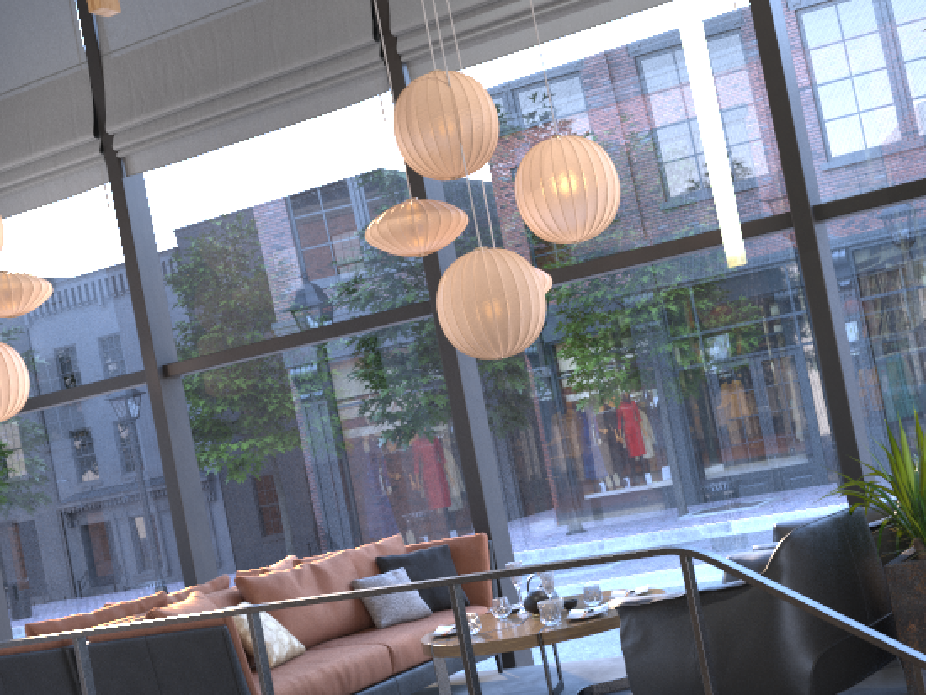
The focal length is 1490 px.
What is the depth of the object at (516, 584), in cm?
680.4
